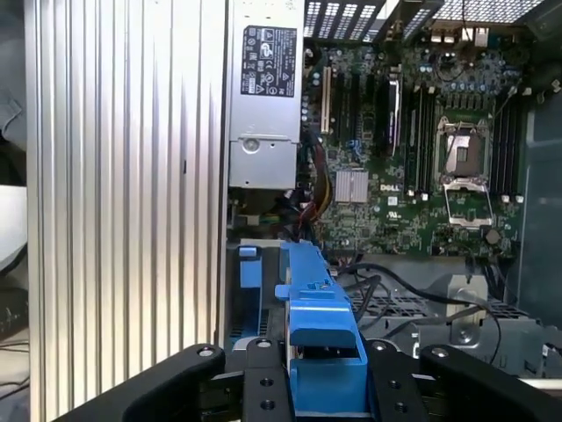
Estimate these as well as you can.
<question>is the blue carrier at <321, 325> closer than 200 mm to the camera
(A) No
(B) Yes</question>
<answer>B</answer>
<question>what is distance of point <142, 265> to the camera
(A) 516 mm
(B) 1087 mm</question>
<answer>A</answer>
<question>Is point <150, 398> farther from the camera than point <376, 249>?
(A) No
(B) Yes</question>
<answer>A</answer>
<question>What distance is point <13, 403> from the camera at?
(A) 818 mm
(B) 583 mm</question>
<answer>B</answer>
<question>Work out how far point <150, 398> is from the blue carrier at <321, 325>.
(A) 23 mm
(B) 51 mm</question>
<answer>B</answer>
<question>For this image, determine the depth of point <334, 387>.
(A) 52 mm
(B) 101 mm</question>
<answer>B</answer>
